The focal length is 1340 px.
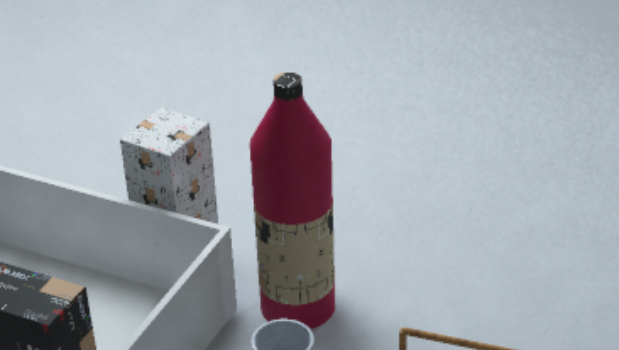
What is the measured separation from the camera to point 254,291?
1602 millimetres

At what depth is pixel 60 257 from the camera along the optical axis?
1.66m

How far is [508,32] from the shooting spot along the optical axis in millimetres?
2094

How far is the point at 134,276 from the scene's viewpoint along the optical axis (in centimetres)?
161.5

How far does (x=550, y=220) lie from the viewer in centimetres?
169.9

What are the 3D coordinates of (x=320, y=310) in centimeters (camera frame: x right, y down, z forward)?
(1.3, 15.6, 153.6)

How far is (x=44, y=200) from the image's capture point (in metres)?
1.61

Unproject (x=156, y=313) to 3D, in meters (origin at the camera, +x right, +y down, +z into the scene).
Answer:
(-0.159, 0.144, 1.393)

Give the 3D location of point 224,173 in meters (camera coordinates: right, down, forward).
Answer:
(-0.114, -0.002, 1.804)

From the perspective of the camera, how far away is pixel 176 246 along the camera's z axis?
155.2 centimetres

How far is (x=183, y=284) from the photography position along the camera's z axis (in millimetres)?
1432

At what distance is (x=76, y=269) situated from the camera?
5.385ft
